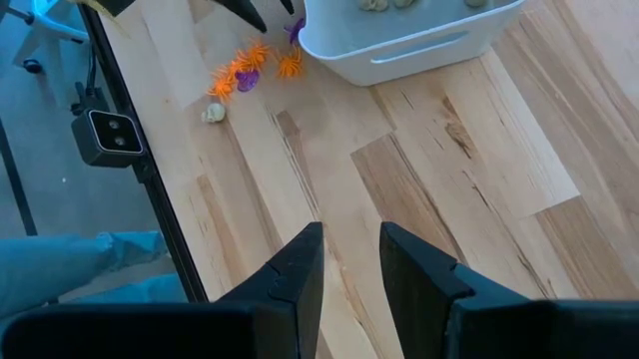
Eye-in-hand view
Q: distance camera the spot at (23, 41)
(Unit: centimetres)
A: About 151.3 centimetres.
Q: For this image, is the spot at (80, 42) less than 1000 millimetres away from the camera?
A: No.
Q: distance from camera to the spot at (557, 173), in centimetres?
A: 22.6 centimetres or so.
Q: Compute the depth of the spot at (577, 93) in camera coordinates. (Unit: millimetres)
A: About 223 millimetres.
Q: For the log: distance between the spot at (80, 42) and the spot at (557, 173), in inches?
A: About 74.4 inches.
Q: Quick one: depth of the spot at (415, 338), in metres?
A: Depth: 0.075 metres.
